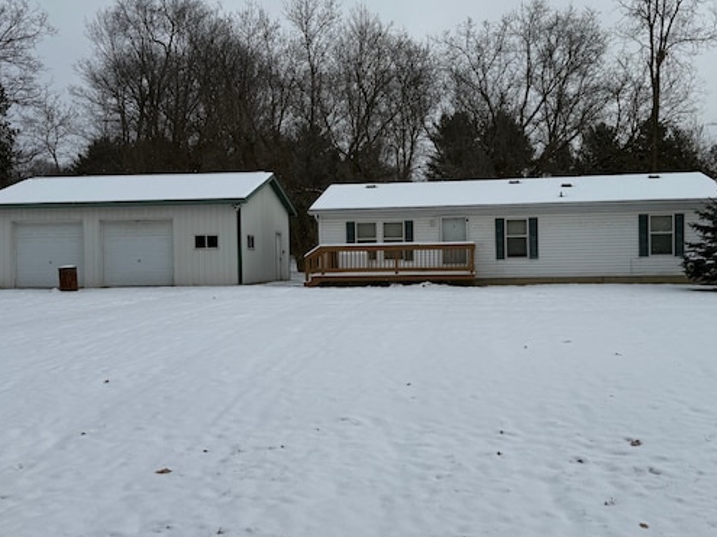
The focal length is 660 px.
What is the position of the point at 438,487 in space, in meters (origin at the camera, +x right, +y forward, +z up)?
(0.52, 4.32, -1.43)

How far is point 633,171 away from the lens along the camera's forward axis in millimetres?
31961

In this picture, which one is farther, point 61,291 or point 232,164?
point 232,164

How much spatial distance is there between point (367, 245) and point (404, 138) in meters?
17.2

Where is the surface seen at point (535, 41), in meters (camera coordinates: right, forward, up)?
(9.49, 35.04, 12.22)

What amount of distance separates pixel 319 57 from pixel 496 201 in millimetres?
18639

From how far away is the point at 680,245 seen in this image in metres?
19.6

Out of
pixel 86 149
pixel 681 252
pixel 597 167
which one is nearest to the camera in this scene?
pixel 681 252

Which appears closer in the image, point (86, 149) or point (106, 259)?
point (106, 259)

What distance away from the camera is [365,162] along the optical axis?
115 feet

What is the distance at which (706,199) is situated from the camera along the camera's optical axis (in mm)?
18935

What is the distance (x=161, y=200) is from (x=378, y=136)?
16611 millimetres

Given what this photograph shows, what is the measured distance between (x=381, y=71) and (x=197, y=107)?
407 inches

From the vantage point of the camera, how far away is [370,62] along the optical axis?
34983 millimetres

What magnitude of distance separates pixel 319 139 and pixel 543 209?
17.2 metres

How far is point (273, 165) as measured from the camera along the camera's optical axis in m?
34.5

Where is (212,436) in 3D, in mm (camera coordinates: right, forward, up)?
(-1180, 5435, -1358)

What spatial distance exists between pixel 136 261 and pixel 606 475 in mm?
19601

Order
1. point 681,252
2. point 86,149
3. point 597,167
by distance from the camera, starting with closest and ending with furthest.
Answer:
point 681,252, point 597,167, point 86,149

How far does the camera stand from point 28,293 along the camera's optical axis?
65.1 feet

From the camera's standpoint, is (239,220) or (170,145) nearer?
(239,220)

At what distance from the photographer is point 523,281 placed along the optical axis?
20386mm

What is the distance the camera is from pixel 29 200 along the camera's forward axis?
22.0m
